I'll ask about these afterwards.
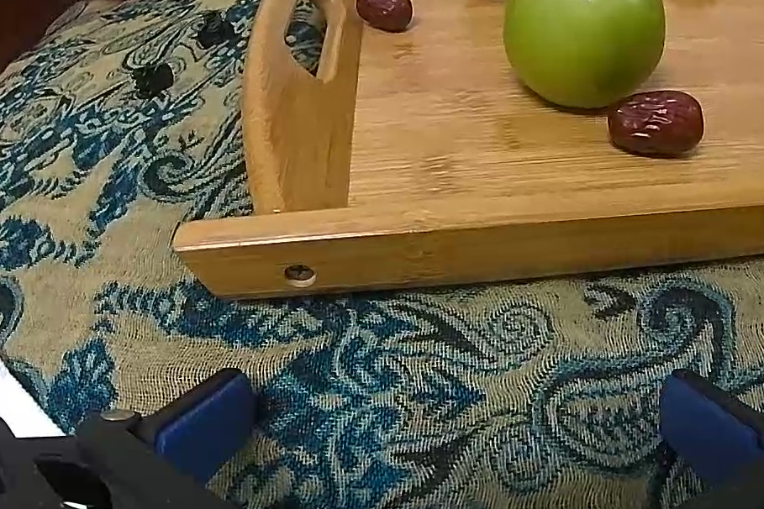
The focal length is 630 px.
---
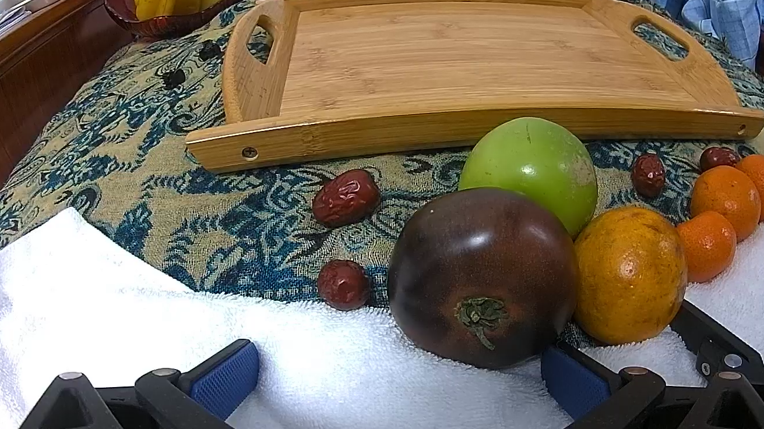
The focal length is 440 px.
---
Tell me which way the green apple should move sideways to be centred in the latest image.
left
